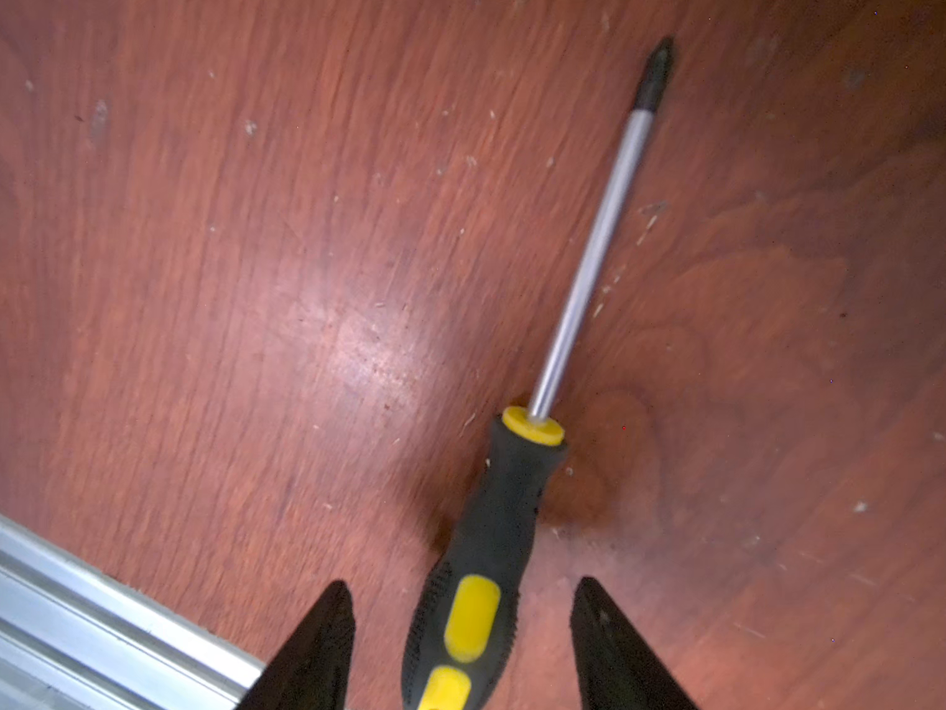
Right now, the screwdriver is 0.4cm from the gripper tips.
